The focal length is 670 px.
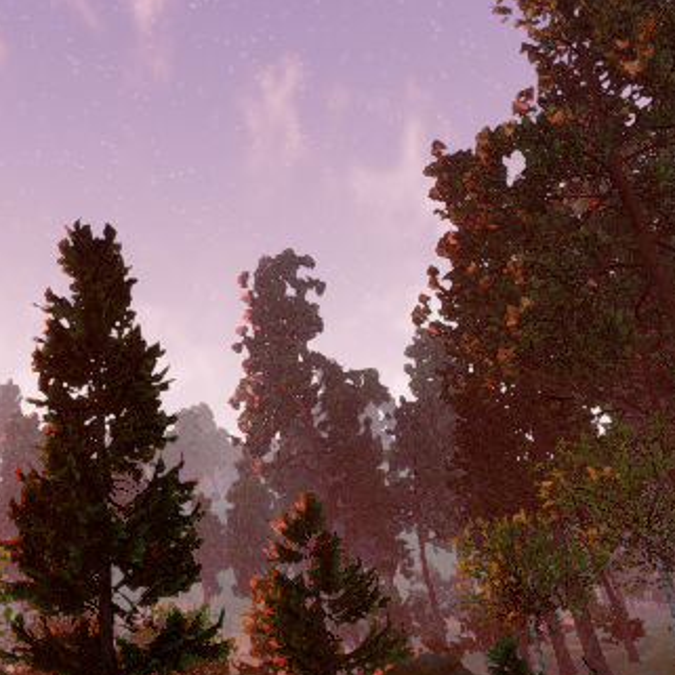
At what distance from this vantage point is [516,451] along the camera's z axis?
188 feet

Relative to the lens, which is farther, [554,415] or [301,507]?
[554,415]

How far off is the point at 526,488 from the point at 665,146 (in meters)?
26.3

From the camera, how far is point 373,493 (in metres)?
74.6

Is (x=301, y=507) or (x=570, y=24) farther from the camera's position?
(x=570, y=24)

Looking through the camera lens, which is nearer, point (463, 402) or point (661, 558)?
point (661, 558)

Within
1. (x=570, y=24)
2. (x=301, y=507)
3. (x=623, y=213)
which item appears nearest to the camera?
(x=301, y=507)

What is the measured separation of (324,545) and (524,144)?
3094 centimetres

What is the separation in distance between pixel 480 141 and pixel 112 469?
34542mm

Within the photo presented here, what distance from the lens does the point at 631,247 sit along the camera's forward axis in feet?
178

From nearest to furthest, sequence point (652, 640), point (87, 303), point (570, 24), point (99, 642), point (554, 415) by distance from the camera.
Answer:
point (99, 642)
point (87, 303)
point (570, 24)
point (554, 415)
point (652, 640)

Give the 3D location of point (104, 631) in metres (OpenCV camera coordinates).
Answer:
(-7.86, 9.97, 20.79)

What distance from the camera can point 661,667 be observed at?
50.0 m

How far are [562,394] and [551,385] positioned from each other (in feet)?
5.82

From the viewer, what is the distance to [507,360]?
4724 cm

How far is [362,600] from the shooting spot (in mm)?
30997

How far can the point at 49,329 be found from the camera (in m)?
23.2

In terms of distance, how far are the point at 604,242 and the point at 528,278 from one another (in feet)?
15.4

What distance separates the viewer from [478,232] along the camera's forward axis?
55.4m

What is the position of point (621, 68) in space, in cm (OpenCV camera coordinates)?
(1879, -1812, 5300)

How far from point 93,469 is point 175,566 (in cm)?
437

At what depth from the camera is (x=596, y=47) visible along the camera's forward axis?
52474 millimetres

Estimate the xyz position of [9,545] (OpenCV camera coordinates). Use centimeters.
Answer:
(-1120, 714, 2080)
